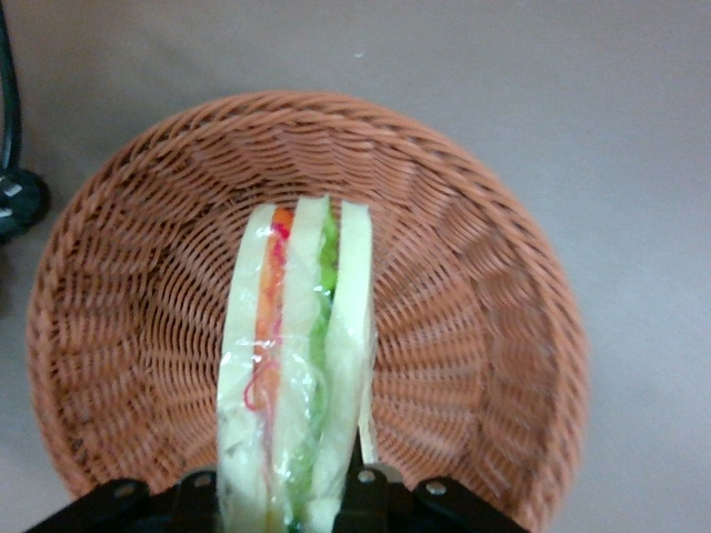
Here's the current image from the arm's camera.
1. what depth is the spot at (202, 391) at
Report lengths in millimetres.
268 millimetres
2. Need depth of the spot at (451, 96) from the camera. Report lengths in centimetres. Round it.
25 centimetres
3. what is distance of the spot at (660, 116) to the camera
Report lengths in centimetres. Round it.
24 centimetres
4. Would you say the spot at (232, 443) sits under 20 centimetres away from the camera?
yep
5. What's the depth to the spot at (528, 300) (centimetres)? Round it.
22 centimetres
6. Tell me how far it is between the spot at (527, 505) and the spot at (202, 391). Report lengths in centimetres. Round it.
19 centimetres
